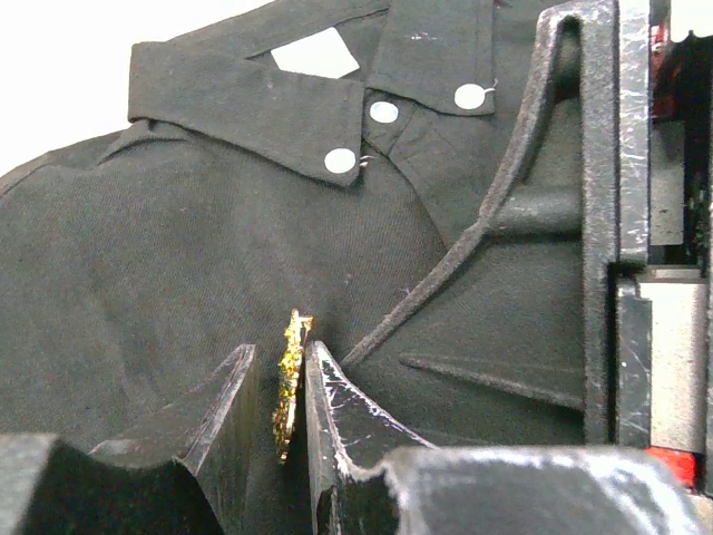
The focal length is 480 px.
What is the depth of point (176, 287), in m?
0.163
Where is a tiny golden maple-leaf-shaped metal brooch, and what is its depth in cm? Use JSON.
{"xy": [301, 322], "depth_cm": 15.1}
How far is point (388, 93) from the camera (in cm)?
19.6
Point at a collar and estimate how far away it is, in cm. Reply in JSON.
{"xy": [287, 114], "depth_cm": 19.4}
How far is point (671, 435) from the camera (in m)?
0.077
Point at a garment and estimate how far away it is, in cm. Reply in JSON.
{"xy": [134, 256], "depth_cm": 16.4}
